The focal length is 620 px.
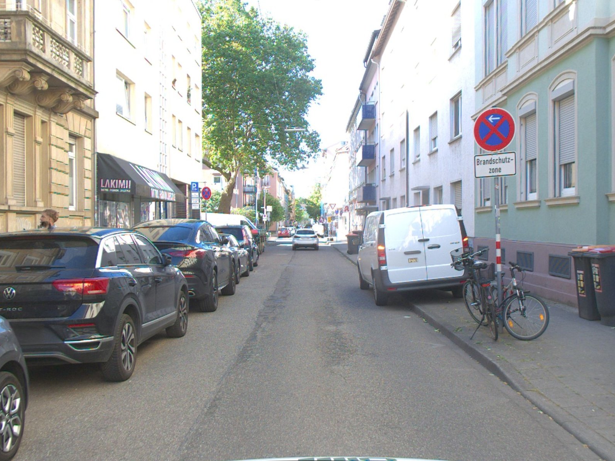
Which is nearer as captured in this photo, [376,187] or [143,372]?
[143,372]

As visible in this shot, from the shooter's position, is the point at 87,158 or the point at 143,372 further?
the point at 87,158

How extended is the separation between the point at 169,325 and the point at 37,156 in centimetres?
846

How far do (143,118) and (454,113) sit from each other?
12.1 metres

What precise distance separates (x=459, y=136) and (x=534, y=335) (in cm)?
1295

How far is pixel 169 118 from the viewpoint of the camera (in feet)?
97.5

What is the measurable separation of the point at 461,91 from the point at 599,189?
10659 mm

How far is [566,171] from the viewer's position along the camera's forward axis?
38.8ft

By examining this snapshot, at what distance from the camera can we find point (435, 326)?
10.0 metres

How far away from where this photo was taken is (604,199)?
396 inches

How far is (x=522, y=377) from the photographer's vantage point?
249 inches

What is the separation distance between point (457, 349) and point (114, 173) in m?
14.4

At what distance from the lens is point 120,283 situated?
6262mm

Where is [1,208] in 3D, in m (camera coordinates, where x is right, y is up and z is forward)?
(-6.35, 0.43, 12.94)

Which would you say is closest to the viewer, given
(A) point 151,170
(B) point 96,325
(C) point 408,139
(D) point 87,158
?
(B) point 96,325

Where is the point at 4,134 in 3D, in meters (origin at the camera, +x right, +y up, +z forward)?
(-6.50, 1.96, 13.37)

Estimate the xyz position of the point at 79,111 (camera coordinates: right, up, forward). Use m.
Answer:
(-6.53, 3.24, 17.86)

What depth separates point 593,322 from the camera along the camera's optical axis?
8.91 meters

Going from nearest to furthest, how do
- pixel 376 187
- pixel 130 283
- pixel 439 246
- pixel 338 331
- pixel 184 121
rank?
pixel 130 283 → pixel 338 331 → pixel 439 246 → pixel 184 121 → pixel 376 187

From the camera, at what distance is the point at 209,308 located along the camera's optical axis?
11423 mm

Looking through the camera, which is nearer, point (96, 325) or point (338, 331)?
point (96, 325)

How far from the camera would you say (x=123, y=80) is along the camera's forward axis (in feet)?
74.9

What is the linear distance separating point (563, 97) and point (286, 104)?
46.7 metres
